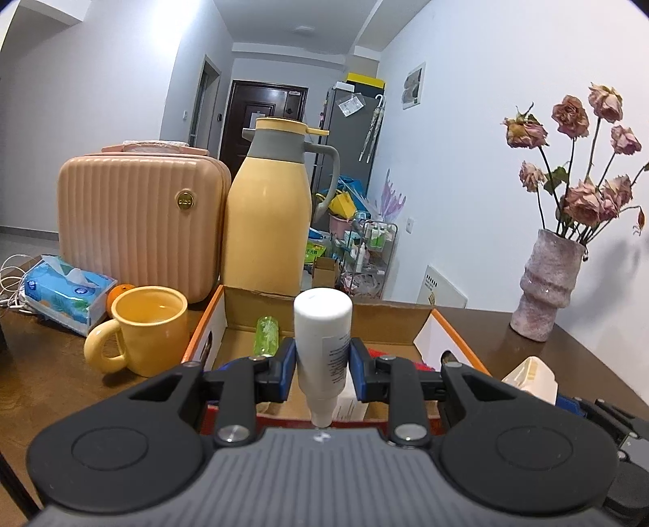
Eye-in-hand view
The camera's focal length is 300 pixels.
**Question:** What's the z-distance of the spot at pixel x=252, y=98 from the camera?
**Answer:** 396.0 cm

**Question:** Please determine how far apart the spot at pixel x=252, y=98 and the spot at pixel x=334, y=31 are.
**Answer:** 167.3 cm

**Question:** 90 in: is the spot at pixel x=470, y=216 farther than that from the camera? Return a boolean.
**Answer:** False

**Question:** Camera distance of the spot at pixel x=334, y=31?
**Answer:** 283.9 cm

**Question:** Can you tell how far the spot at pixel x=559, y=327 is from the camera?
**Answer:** 64.9 cm

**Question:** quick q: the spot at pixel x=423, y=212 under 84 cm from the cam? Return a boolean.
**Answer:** False

